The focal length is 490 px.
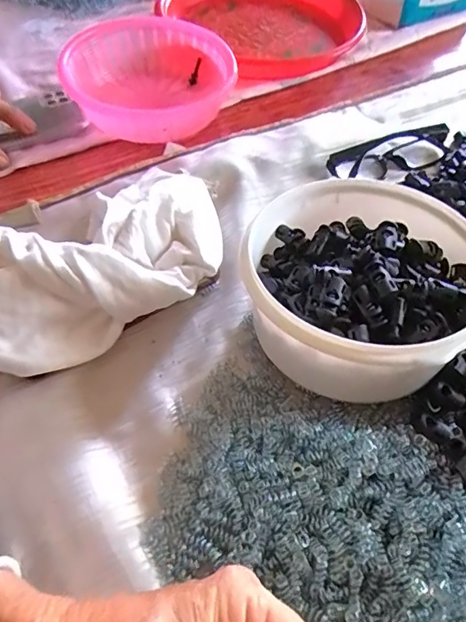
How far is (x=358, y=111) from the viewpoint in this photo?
54.3 cm

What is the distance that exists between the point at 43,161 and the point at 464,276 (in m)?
0.414

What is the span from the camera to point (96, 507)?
0.291 m

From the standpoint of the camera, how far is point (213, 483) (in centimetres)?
29.5

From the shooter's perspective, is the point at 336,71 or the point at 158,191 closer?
the point at 158,191

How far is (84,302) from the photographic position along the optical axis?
0.341m

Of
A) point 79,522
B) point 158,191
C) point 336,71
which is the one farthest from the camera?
point 336,71

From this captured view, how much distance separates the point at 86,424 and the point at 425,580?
22.4cm

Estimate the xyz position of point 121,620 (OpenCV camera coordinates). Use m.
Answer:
(-0.043, 0.120, 0.191)

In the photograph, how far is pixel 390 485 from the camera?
0.277 m

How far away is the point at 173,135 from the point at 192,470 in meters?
0.346

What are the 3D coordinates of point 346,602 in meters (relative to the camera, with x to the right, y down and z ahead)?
(0.060, 0.155, 0.257)

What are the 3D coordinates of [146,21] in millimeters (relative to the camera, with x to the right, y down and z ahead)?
(-103, -346, 595)

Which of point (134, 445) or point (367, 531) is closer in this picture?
point (367, 531)

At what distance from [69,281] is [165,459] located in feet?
0.440

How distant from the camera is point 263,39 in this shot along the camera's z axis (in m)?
0.660

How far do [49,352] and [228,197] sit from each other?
0.692ft

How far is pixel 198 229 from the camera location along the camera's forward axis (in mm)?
374

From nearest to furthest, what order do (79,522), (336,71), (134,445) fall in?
1. (79,522)
2. (134,445)
3. (336,71)

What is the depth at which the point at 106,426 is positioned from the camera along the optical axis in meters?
0.331

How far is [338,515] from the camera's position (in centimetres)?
27.4

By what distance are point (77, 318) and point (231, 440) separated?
136 millimetres

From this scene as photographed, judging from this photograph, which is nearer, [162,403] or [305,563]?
[305,563]
